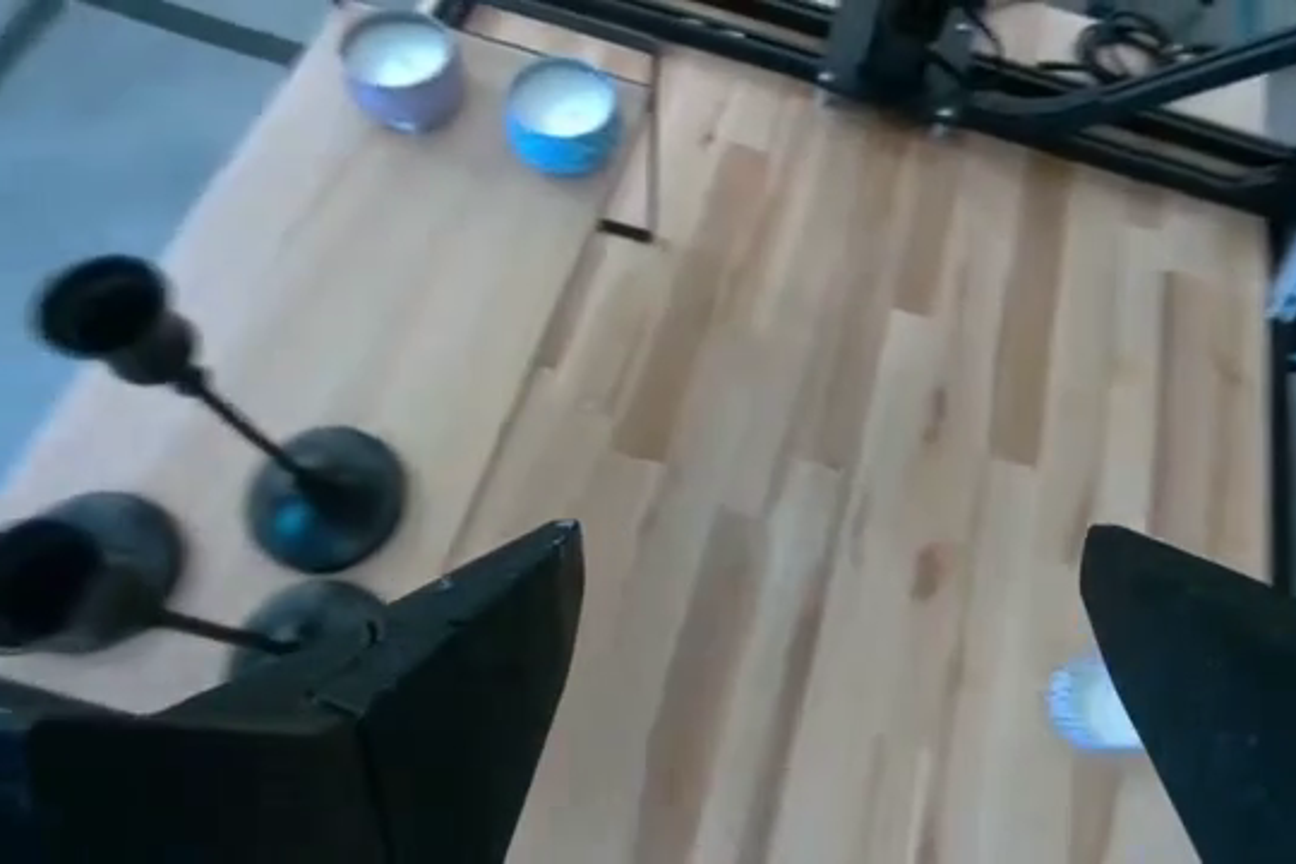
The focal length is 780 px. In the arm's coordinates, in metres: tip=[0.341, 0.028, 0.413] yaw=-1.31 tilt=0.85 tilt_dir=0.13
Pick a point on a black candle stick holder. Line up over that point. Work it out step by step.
Black candle stick holder: pixel (325, 490)
Going straight down, the gripper lands at: (692, 787)
Offset right in the picture ~ -0.174 m
Offset up in the picture ~ 0.107 m
Picture right, in the arm's axes = (cos(yaw), sin(yaw)) = (cos(-1.31), sin(-1.31)) = (0.258, -0.966)
Picture up, in the arm's axes = (-sin(yaw), cos(yaw)) = (0.966, 0.258)
Move = offset right * picture right + offset up * picture up = -0.174 * (0.258, -0.966) + 0.107 * (0.966, 0.258) = (0.058, 0.196) m
Target = tip + move = (0.341, 0.028) + (0.058, 0.196) = (0.399, 0.224) m
Distance to move = sqrt(0.058**2 + 0.196**2) = 0.204 m
Lined up to begin with (within 0.02 m)? 0.204 >= 0.02, so no
